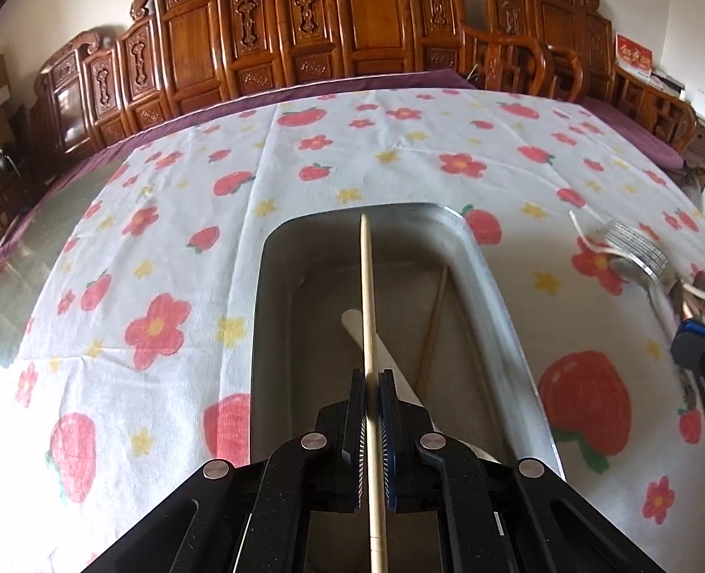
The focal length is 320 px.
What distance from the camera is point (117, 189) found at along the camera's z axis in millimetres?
401

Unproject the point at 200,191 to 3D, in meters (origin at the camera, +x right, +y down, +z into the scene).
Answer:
(-0.183, -0.115, 0.337)

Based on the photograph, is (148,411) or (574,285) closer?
(148,411)

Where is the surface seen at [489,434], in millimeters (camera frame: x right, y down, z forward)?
(75, 81, 149)

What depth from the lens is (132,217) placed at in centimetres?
32.9

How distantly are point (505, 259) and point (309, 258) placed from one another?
15.0 centimetres

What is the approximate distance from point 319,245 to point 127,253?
0.240 metres

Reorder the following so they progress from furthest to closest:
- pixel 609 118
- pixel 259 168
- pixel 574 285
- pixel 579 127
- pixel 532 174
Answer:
pixel 609 118 > pixel 579 127 > pixel 259 168 > pixel 532 174 > pixel 574 285

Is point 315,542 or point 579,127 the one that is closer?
point 315,542

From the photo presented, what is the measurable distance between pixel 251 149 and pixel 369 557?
1.480 feet

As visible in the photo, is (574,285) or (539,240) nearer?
(574,285)

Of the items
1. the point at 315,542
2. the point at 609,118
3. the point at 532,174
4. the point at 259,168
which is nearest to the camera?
the point at 315,542

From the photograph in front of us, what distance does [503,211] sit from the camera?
0.266 m

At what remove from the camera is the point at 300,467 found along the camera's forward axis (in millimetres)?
68

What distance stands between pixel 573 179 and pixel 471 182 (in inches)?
5.85

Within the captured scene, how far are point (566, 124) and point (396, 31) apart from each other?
32.61 inches

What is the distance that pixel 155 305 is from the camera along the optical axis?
9.18 inches

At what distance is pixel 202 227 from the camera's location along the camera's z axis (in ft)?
0.953

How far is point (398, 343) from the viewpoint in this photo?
0.192 meters

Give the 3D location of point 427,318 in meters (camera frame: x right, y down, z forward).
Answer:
(0.049, 0.021, 0.200)

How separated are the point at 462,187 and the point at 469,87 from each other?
80.5 cm

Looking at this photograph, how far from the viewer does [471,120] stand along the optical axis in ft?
1.337

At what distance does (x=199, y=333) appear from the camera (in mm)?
211
